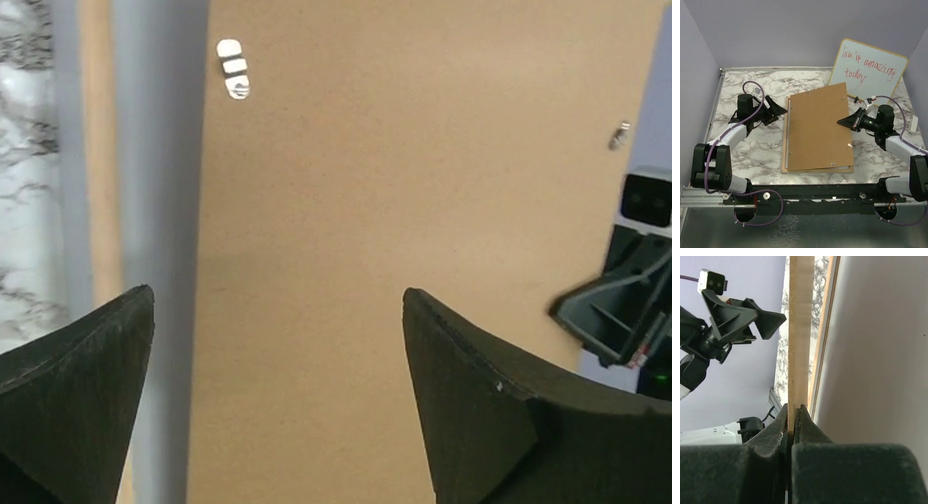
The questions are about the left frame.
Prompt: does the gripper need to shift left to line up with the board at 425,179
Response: no

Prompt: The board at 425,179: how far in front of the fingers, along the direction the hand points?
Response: 0.105 m along the approach axis.

